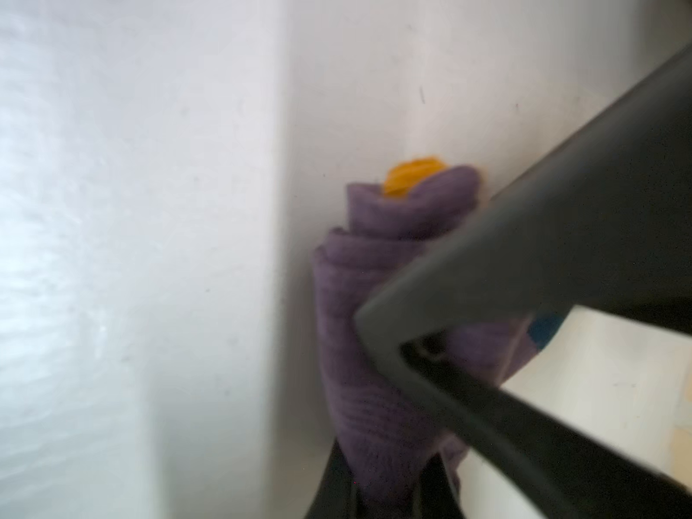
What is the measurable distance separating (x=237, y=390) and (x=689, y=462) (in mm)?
669

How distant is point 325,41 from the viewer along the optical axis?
0.076m

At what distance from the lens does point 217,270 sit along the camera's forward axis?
7.9cm

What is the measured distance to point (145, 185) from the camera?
68 mm

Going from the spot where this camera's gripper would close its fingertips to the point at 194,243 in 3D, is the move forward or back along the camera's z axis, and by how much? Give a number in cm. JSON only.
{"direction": "back", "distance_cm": 2.0}

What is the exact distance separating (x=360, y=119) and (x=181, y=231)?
55 millimetres

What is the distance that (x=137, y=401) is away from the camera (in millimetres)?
79

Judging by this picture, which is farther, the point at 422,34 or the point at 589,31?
the point at 589,31

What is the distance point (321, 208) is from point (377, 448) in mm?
58

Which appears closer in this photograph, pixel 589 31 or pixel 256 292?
pixel 256 292

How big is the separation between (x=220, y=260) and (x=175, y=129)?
0.096 ft

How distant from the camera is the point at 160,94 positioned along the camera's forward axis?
0.066 meters

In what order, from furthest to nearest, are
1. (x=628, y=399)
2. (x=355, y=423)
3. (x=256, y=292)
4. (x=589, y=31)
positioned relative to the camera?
(x=628, y=399)
(x=589, y=31)
(x=256, y=292)
(x=355, y=423)

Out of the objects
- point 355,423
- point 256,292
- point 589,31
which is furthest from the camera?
point 589,31

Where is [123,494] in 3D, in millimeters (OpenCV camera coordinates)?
(-56, 56, 83)

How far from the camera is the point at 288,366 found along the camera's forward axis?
9.5 cm

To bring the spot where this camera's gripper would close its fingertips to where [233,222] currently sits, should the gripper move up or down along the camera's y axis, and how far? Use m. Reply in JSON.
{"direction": "up", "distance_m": 0.057}

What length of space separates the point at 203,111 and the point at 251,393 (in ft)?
0.237

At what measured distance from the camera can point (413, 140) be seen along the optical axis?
0.308ft

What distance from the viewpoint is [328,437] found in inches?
4.25

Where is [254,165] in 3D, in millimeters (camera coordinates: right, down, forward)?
(-22, -22, 76)

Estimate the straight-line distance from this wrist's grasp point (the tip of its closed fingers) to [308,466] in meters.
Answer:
0.032

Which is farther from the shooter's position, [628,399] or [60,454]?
[628,399]

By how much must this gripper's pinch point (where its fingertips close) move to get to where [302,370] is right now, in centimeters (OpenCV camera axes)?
(-2.3, -1.5, 0.2)

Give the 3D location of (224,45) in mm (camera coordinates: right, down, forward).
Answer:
(-27, -45, 68)

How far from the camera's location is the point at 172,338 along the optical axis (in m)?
0.079

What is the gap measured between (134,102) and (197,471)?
90mm
